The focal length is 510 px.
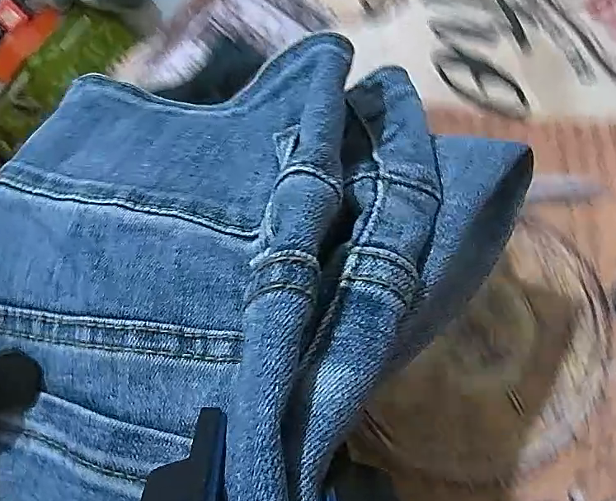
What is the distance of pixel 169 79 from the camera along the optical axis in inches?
26.48

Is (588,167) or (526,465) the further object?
(588,167)

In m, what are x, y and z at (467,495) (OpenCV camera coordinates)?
(0.062, 0.090, 0.170)

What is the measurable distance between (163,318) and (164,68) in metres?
0.645

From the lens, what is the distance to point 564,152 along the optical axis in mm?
263

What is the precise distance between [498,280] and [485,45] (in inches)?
6.95

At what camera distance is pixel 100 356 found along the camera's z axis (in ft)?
0.480

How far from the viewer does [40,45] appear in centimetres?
136.8

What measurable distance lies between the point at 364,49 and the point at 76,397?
292 mm

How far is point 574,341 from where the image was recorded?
0.196 m

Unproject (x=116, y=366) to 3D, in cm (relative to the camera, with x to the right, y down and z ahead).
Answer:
(-5.8, 3.5, 14.5)

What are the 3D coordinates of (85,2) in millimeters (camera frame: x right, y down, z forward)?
(-731, -873, 1482)

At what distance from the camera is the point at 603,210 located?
0.751 feet

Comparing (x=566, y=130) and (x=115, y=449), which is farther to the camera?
(x=566, y=130)

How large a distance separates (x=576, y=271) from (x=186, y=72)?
0.592 metres

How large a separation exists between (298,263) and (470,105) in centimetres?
23.2

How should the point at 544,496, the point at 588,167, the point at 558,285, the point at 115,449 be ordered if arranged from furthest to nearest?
the point at 588,167, the point at 558,285, the point at 544,496, the point at 115,449

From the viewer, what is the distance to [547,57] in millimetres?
303

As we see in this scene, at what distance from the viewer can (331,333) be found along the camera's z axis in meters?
0.106

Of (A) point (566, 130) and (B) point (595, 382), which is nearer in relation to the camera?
(B) point (595, 382)

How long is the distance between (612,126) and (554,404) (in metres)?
0.171

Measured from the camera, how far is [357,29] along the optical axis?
0.356 m

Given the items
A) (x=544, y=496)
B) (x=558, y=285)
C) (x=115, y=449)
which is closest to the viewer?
(x=115, y=449)
